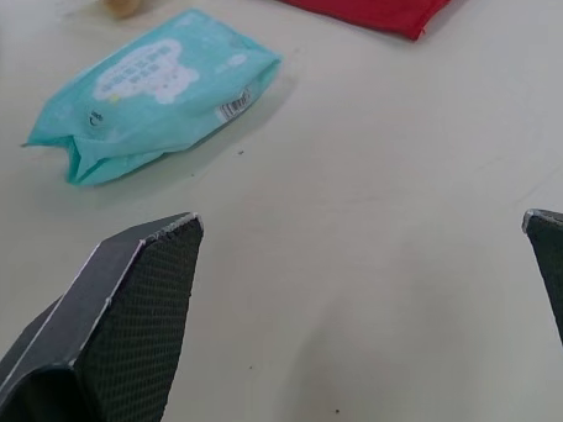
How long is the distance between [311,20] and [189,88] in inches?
3.97

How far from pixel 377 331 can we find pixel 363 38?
0.549 feet

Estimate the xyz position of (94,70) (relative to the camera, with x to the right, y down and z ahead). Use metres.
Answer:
(-0.075, -0.056, 0.195)

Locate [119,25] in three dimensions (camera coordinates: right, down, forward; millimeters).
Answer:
(-89, -103, 268)

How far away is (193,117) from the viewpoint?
19.4 centimetres

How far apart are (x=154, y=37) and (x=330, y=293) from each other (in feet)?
0.453

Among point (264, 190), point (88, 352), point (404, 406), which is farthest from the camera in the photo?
point (264, 190)

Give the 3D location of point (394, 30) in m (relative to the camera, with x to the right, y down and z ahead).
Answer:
(0.060, -0.096, 0.249)

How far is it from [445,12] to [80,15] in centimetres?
20.8

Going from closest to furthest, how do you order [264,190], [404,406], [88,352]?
[88,352], [404,406], [264,190]

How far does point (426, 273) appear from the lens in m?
0.144

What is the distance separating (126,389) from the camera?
0.224 feet

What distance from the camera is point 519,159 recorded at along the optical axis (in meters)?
0.179

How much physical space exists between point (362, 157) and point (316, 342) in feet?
0.262

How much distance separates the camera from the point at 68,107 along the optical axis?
18.7 cm

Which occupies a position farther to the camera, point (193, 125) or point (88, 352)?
point (193, 125)

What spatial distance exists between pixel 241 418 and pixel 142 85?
0.133 metres

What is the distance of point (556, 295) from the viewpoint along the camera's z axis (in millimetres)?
87

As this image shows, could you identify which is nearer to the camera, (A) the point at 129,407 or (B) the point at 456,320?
(A) the point at 129,407

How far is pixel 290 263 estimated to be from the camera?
0.491 feet

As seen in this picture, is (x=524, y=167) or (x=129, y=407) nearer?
(x=129, y=407)

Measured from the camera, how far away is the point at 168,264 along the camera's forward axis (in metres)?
0.085

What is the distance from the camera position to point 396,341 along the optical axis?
0.428 feet
